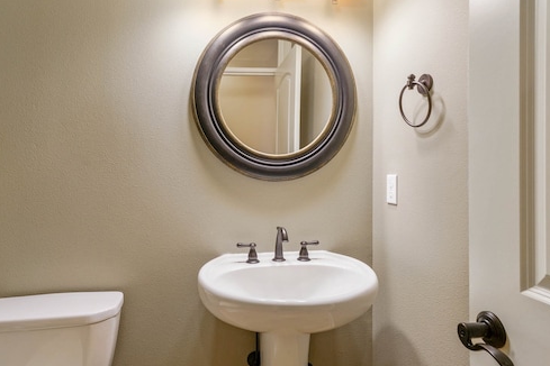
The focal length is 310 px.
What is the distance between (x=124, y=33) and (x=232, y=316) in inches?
47.0

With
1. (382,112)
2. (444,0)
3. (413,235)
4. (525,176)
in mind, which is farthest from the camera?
(382,112)

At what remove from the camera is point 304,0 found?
54.7 inches

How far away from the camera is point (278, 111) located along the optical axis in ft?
4.52

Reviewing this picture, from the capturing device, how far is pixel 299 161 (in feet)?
4.55

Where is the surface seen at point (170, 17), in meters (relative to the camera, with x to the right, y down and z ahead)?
(-0.45, -0.71, 1.29)

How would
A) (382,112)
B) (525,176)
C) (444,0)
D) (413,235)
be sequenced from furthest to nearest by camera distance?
(382,112) > (413,235) > (444,0) > (525,176)

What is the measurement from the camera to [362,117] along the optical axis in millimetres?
1454

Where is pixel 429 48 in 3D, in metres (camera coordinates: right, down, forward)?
(0.51, -0.45, 1.06)

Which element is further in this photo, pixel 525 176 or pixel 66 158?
pixel 66 158

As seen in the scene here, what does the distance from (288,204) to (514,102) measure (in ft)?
3.13

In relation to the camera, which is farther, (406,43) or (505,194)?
(406,43)

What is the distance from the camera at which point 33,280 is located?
122 centimetres

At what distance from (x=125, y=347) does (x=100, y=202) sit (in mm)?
613

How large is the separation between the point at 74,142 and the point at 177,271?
69cm

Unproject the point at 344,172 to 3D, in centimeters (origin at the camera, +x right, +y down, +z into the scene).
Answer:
(32, -5, 145)

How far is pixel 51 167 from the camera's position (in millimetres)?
1226

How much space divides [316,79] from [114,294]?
48.7 inches

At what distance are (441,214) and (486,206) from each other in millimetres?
436

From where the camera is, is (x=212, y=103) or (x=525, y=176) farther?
(x=212, y=103)

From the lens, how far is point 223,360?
1.36 m

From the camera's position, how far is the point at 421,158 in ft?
3.64

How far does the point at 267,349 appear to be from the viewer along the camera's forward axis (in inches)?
45.7
